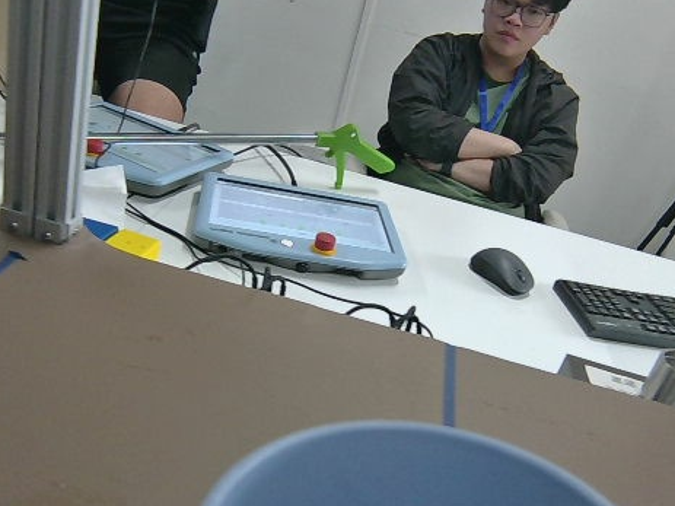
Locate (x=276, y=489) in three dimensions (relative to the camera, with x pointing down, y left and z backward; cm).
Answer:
(6.9, 1.8, -19.5)

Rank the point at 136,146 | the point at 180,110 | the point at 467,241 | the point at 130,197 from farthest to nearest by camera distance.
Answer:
the point at 180,110, the point at 467,241, the point at 136,146, the point at 130,197

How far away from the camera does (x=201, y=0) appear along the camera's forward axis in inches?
65.01

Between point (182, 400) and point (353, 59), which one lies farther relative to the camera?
point (353, 59)

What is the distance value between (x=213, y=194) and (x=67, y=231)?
38.2 centimetres

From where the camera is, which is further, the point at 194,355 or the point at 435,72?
the point at 435,72

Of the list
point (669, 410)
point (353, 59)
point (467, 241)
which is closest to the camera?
point (669, 410)

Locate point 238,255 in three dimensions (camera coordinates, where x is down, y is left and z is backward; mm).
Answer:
(4, 130, -885)

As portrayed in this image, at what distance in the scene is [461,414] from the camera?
1.801 ft

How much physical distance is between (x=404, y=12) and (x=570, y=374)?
1.911m

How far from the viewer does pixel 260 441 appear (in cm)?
46.8

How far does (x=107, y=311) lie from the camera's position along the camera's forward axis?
1.830ft

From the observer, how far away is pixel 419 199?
1264mm

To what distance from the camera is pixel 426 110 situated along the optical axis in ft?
5.172

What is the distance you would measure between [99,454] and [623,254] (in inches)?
42.95

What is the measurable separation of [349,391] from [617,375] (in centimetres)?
35.2

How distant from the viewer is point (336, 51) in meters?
2.447

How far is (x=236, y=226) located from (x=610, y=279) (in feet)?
2.114

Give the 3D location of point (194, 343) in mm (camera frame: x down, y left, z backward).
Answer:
(74, 116, -549)

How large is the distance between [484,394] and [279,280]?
0.354 metres

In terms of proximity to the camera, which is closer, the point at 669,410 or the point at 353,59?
the point at 669,410

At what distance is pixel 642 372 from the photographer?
89.2cm

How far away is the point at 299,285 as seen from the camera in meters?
0.856
